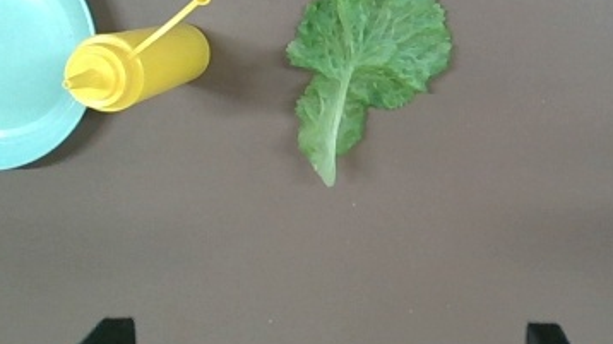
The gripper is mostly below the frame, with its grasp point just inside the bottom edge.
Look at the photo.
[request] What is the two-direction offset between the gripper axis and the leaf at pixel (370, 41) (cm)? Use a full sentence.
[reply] Aligning the claw with the leaf at pixel (370, 41) in the gripper's own frame takes 0.6 cm to the right and 6.1 cm up.
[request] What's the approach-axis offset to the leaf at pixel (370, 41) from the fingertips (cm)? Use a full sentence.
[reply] Moving straight along its axis, the tool tip reaches the level of the leaf at pixel (370, 41) after 35.9 cm.
